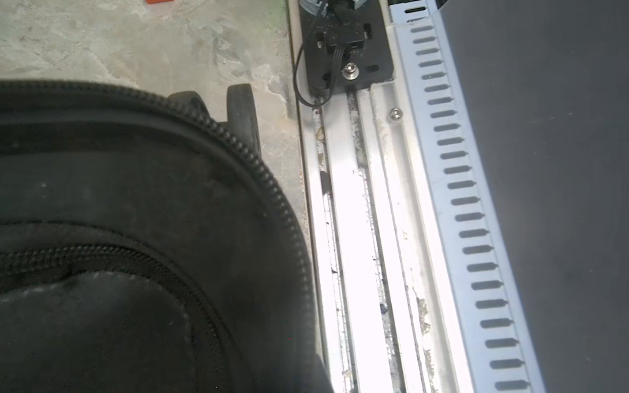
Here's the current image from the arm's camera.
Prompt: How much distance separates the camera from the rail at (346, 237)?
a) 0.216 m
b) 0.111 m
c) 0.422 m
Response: a)

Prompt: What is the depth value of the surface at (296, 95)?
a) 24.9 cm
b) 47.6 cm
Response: a)

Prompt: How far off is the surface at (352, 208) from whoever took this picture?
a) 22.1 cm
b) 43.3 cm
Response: a)

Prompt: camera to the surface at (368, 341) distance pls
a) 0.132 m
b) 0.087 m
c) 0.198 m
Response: c)

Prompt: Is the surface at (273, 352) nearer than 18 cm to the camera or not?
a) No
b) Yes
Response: b)

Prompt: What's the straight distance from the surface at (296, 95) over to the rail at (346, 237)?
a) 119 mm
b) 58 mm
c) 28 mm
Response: a)

